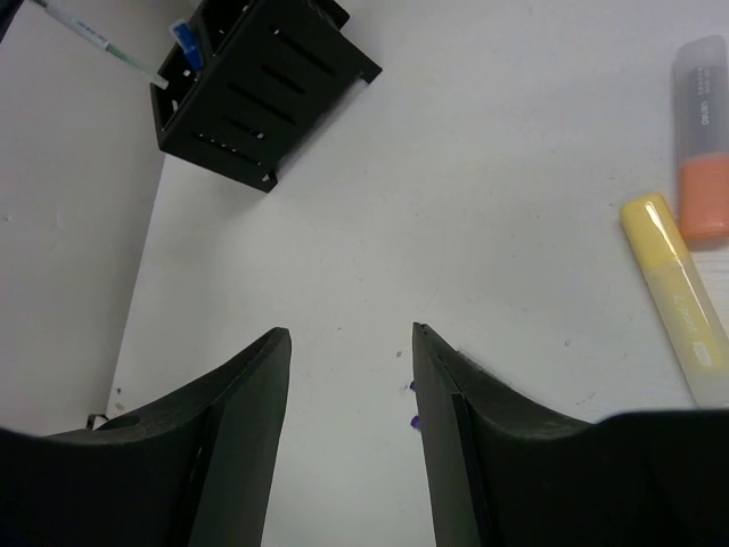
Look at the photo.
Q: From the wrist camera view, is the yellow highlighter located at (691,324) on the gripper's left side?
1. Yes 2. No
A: 2
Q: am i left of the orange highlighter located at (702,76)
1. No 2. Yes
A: 2
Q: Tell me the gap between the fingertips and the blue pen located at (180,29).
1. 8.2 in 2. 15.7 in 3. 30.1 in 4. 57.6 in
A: 2
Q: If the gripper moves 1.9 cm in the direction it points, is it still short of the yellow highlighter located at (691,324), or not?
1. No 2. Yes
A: 2
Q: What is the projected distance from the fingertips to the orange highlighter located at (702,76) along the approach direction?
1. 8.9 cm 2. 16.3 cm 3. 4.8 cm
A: 2
